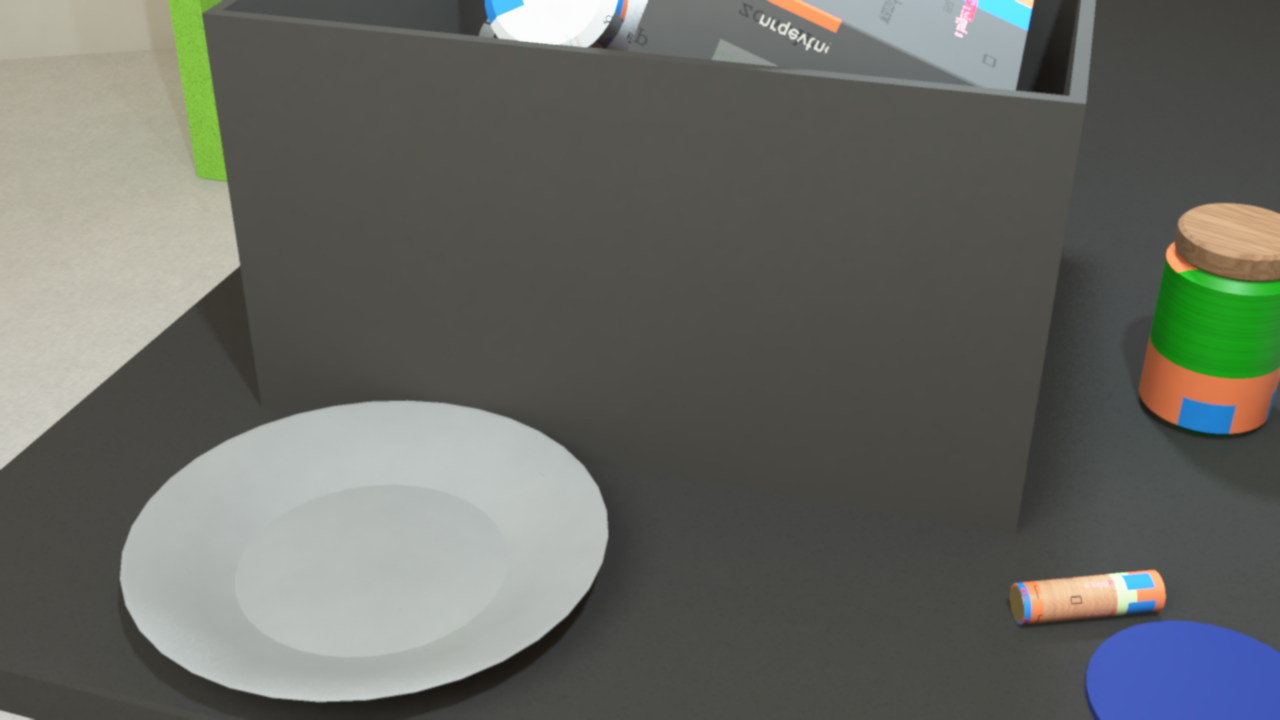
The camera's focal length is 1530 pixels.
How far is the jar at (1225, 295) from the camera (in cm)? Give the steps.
True size ≈ 12.1 cm
Edge pixels: (1198, 434), (1244, 205)
Size in pixels = √((1244 − 1198)² + (434 − 205)²) = 234 px
Distance from the camera = focal length × true size ÷ size in pixels = 1530 × 12.1 ÷ 234 = 79.1 cm
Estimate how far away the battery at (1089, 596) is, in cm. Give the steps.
True size ≈ 6.8 cm
Edge pixels: (1011, 604), (1164, 589)
Size in pixels = √((1164 − 1011)² + (604 − 589)²) = 154 px
Distance from the camera = focal length × true size ÷ size in pixels = 1530 × 6.8 ÷ 154 = 67.6 cm
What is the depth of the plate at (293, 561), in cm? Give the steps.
True size ≈ 21.6 cm
Edge pixels: (122, 589), (606, 511)
Size in pixels = √((606 − 122)² + (589 − 511)²) = 490 px
Distance from the camera = focal length × true size ÷ size in pixels = 1530 × 21.6 ÷ 490 = 67.4 cm
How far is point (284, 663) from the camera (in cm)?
64.5
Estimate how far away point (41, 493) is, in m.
0.763
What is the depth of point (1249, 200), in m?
1.052
